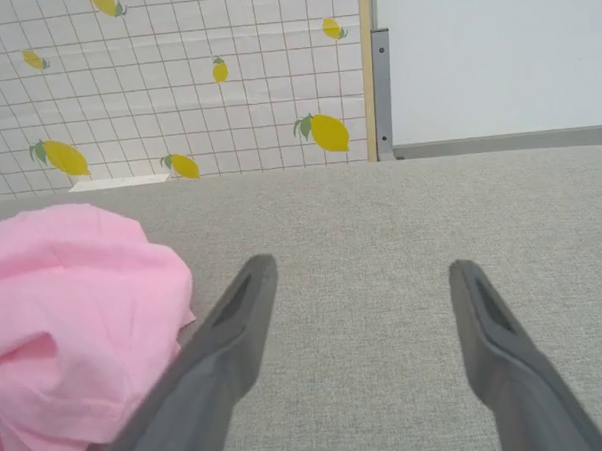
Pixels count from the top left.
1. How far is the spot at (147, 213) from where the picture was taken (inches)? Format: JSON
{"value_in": 15.8}
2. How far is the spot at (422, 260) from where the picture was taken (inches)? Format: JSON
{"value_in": 11.9}
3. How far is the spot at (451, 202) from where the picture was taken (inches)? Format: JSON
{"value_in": 14.1}
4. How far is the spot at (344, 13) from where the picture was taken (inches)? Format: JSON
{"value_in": 28.8}
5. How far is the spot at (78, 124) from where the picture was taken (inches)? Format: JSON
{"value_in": 34.6}
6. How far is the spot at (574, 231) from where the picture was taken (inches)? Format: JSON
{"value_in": 12.1}
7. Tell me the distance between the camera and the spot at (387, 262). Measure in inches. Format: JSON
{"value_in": 12.0}
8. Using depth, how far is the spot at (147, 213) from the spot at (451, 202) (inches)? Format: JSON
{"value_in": 10.4}
